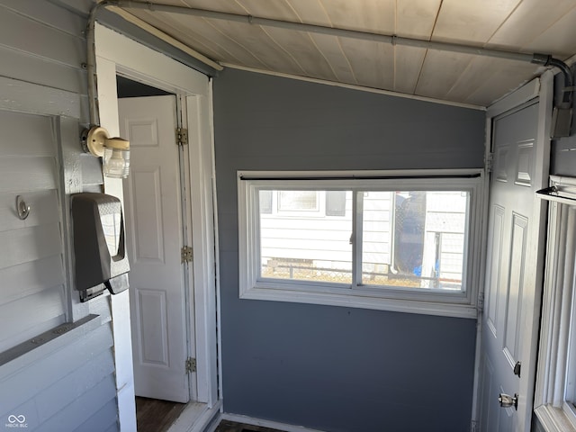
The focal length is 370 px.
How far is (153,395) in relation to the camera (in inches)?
99.2

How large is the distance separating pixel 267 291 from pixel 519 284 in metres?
1.44

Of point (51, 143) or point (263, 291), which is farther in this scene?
point (263, 291)

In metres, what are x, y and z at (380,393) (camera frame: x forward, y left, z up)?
(2.29, -0.57, -1.10)

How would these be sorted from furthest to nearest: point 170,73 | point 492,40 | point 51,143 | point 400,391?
1. point 400,391
2. point 170,73
3. point 51,143
4. point 492,40

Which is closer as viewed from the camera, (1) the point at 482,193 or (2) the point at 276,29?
(2) the point at 276,29

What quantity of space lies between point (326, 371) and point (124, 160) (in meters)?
1.77

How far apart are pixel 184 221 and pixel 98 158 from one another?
0.95 metres

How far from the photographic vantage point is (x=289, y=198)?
2391mm

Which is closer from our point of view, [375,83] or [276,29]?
[276,29]

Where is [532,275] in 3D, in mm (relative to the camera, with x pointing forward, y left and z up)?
(1242, -820, -201)

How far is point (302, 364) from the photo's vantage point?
7.89 ft

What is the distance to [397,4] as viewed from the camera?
2.89 ft

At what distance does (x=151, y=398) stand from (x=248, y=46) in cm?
231

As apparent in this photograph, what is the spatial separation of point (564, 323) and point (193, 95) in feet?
6.74

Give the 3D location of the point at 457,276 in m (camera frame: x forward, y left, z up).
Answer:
(2.18, -1.00, -0.36)

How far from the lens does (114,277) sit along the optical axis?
130 centimetres

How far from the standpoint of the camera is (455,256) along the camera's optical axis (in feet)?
7.11

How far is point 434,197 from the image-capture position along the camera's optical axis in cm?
215

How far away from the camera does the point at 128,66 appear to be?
159cm

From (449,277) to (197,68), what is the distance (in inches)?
75.4

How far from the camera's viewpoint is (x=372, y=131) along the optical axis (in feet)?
6.98

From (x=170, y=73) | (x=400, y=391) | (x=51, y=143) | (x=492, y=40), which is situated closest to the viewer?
(x=492, y=40)
